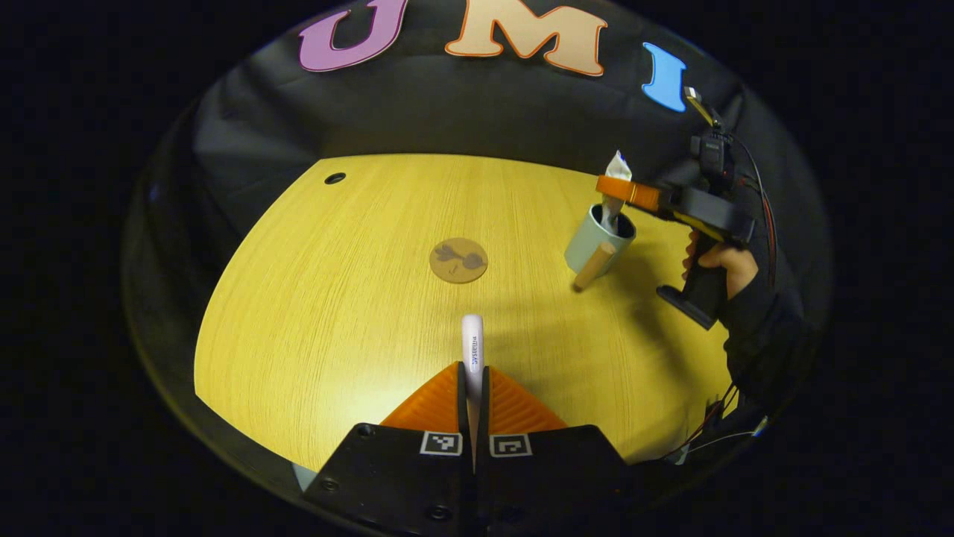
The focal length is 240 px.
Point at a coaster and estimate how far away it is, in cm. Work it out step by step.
Position in the image: (458, 260)
Edge pixels: (429, 260), (488, 260)
Size in the image = 488 - 429 = 59 px
Actual size ≈ 8.1 cm
Distance from the camera = focal length × actual size / size in the image = 240 × 8.1 / 59 = 32.9 cm
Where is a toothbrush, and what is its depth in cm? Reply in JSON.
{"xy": [472, 347], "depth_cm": 14.2}
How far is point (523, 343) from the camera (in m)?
0.261
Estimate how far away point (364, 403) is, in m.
0.199
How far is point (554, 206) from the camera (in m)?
0.429
